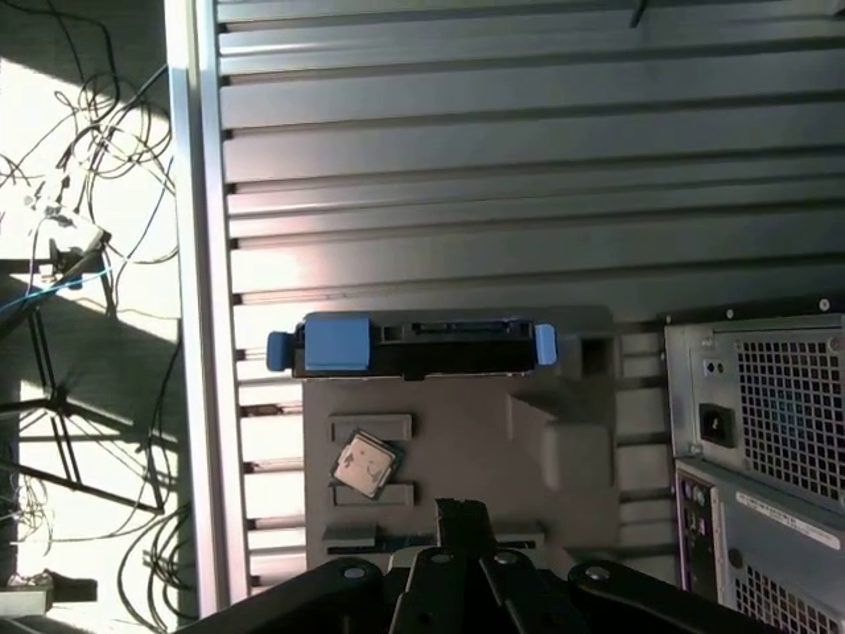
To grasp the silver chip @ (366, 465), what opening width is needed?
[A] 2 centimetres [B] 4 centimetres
B

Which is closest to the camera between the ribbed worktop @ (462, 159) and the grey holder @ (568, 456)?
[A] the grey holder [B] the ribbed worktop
A

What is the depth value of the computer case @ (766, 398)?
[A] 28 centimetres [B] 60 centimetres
A

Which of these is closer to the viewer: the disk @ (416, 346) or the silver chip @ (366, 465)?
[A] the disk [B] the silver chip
A

